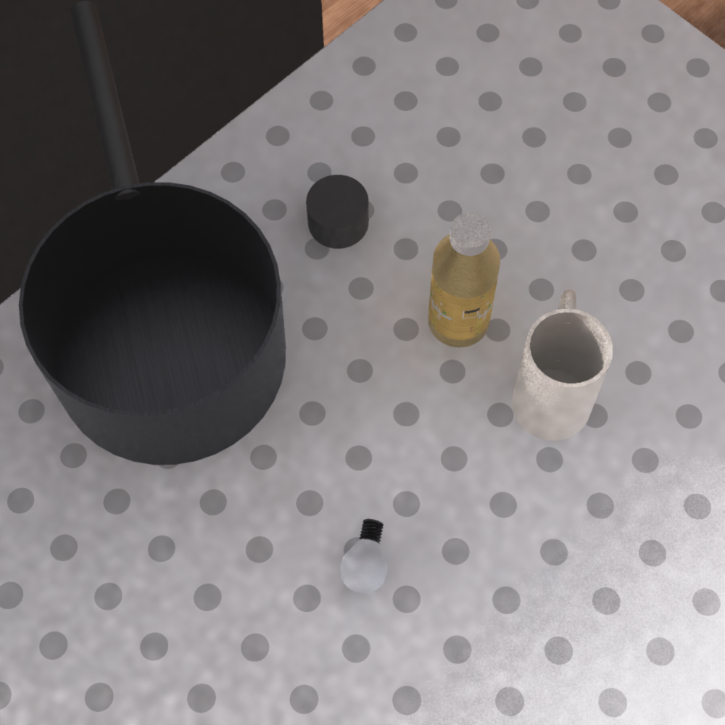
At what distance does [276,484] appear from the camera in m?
1.084

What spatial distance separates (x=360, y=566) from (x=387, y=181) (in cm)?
36.5

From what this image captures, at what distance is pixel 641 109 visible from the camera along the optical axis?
48.39 inches

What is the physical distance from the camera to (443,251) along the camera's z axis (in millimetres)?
1030

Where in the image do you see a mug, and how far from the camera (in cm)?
(564, 359), 109.8 cm

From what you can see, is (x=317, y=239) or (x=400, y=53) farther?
(x=400, y=53)

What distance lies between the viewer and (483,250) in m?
1.011

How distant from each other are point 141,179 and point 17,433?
0.772 m

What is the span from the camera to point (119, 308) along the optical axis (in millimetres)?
1145

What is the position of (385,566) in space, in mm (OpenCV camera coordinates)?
(17, 156, 1029)

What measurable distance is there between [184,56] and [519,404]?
818 mm

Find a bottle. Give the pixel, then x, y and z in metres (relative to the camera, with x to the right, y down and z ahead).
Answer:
[463,282], at (0.078, -0.061, 1.031)

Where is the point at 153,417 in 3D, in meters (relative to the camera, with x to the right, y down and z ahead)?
(-0.154, 0.040, 0.989)

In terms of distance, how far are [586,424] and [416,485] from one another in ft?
0.490

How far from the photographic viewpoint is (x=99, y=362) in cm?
112.5

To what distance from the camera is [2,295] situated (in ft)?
5.765

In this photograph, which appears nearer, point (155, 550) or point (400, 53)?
point (155, 550)

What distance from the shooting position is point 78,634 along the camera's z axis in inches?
40.77

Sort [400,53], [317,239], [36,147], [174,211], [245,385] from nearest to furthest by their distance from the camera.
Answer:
[245,385], [174,211], [317,239], [400,53], [36,147]
